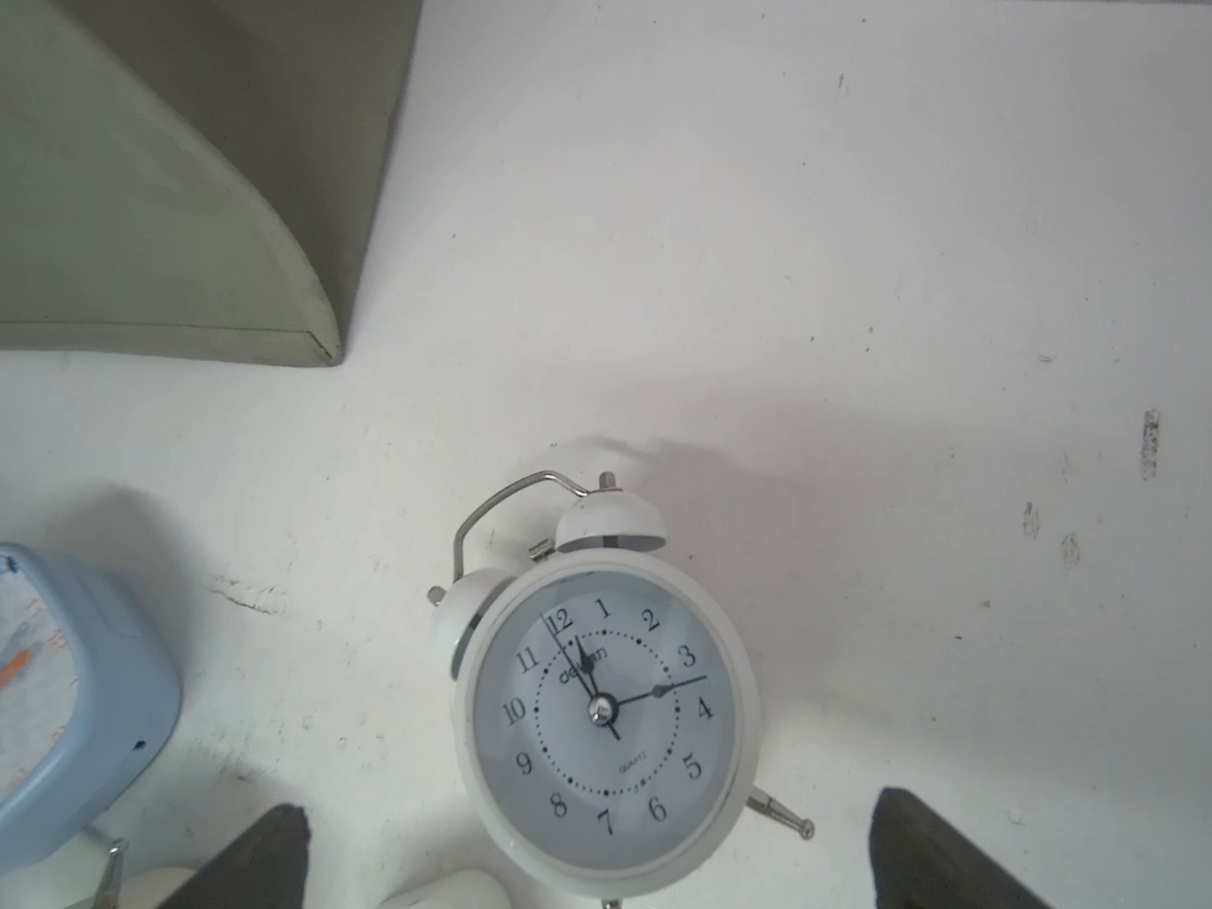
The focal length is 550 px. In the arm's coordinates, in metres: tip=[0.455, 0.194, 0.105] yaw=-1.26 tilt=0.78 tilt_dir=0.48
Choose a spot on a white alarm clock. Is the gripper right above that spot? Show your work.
White alarm clock: at (593, 651)
Where the gripper would land: (564, 788)
Offset right in the image: about 0.008 m
Offset up in the image: about 0.030 m
Image right, in the arm's axes = (cos(yaw), sin(yaw)) = (cos(-1.26), sin(-1.26)) = (0.306, -0.952)
Image up, in the arm's axes = (-sin(yaw), cos(yaw)) = (0.952, 0.306)
Move = offset right * image right + offset up * image up = 0.008 * (0.306, -0.952) + 0.030 * (0.952, 0.306) = (0.031, 0.002) m
Goal = tip + move = (0.455, 0.194) + (0.031, 0.002) = (0.486, 0.196) m
Length of the move = sqrt(0.031^2 + 0.002^2) = 0.031 m
Lined up (within 0.02 m)? 0.031 >= 0.02, so no
